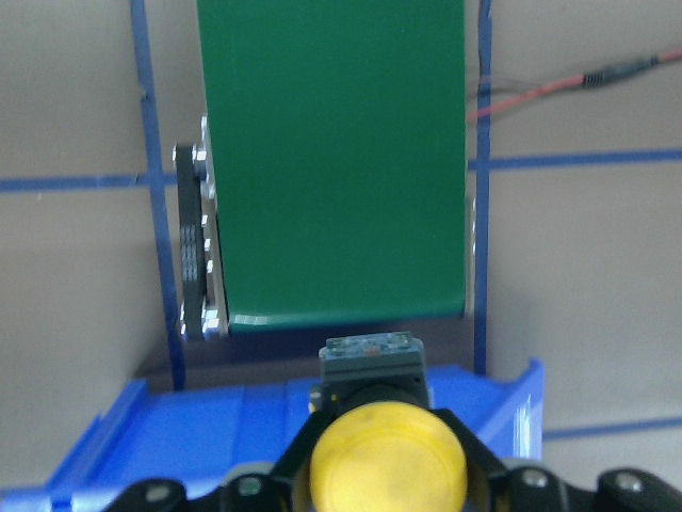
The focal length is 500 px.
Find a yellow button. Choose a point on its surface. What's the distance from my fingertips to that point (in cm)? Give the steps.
Where the fingertips would meet: pixel (379, 434), depth ≈ 16.0 cm
Yellow button: pixel (387, 458), depth ≈ 12.0 cm
Ahead = object depth - fingertip depth = 12.0 - 16.0 = -4.0 cm
Right of the fingertips ≈ -0.1 cm
Down from the fingertips ≈ -0.9 cm
Total distance = sqrt(ahead^2 + right^2 + down^2) = sqrt((-4.0)^2 + (-0.1)^2 + (-0.9)^2) = 4.1 cm
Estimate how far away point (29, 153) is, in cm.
33.8
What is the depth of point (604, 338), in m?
0.41
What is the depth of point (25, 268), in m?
0.35
